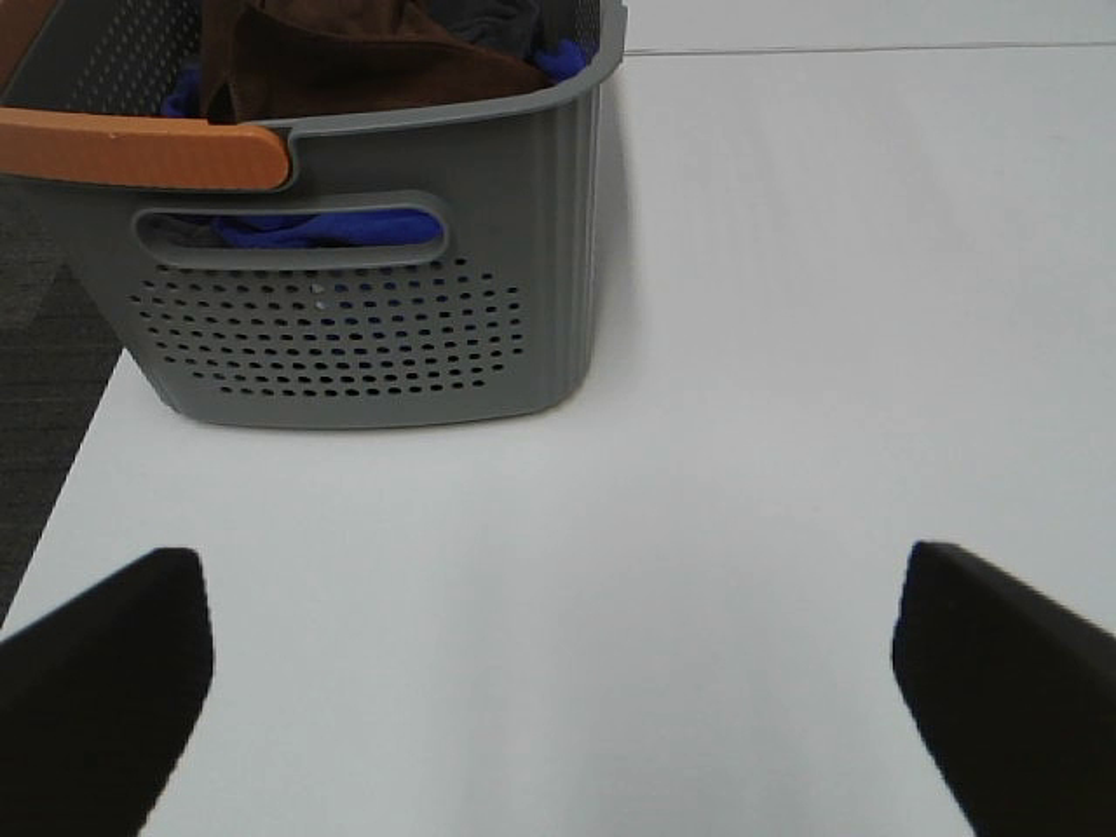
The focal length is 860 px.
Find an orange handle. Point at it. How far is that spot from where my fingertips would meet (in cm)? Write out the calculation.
Where the fingertips would meet: at (554, 607), depth ≈ 12.1 cm
Orange handle: at (142, 152), depth ≈ 30.4 cm
Forward = object depth - fingertip depth = 30.4 - 12.1 = 18.3 cm
Right of the fingertips ≈ -14.4 cm
Down from the fingertips ≈ -11.2 cm
Total distance = √(forward² + right² + down²) = √(18.3² + (-14.4)² + (-11.2)²) = 25.8 cm
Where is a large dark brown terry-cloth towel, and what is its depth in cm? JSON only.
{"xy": [358, 49], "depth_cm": 47.0}
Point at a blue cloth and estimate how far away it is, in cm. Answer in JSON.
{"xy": [323, 229], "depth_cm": 39.1}
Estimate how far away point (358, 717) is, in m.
0.362
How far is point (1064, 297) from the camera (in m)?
0.504
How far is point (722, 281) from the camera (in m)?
0.526
